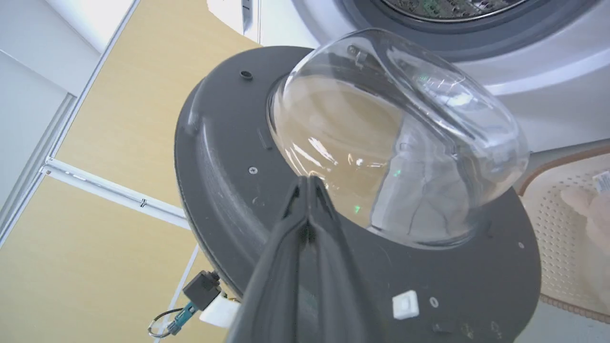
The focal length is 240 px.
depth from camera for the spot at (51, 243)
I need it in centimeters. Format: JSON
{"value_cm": 89.8}
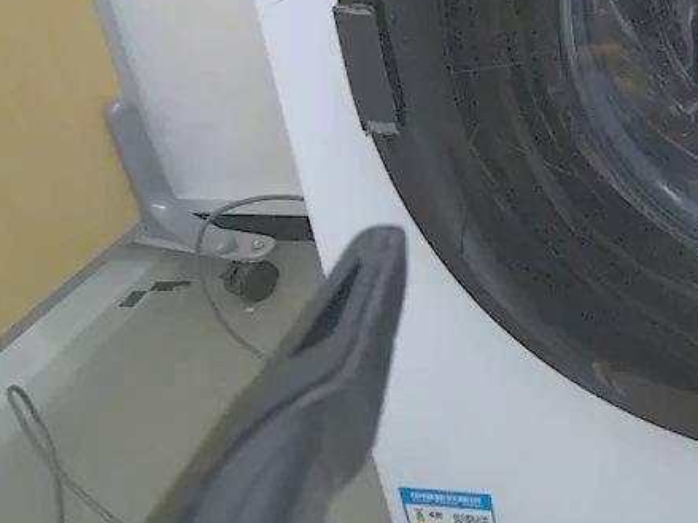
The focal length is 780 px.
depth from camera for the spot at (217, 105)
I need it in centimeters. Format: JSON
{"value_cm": 112.1}
